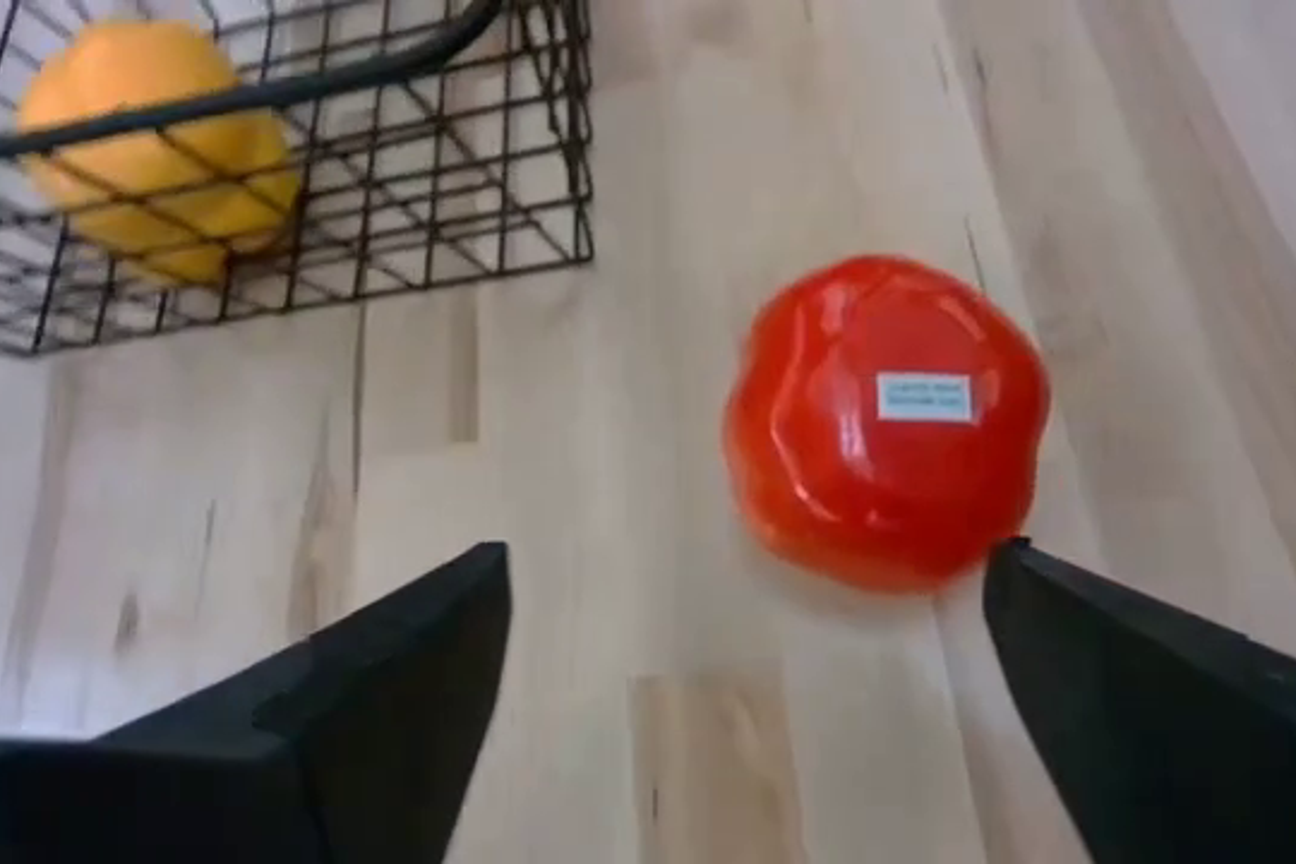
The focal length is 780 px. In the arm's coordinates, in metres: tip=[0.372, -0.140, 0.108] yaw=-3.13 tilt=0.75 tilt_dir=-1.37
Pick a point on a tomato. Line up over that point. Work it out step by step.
Tomato: at (889, 421)
Where the gripper would land: (791, 662)
Error right in the image ~ 0.026 m
Error up in the image ~ 0.042 m
Image right, in the arm's axes = (cos(yaw), sin(yaw)) = (cos(-3.13), sin(-3.13)) = (-1.000, -0.012)
Image up, in the arm's axes = (-sin(yaw), cos(yaw)) = (0.012, -1.000)
Move = error right * image right + error up * image up = 0.026 * (-1.000, -0.012) + 0.042 * (0.012, -1.000) = (-0.025, -0.042) m
Goal = tip + move = (0.372, -0.140) + (-0.025, -0.042) = (0.347, -0.182) m
Distance to move = sqrt((-0.025)**2 + (-0.042)**2) = 0.049 m
Lined up to begin with (within 0.02 m)? 0.049 >= 0.02, so no
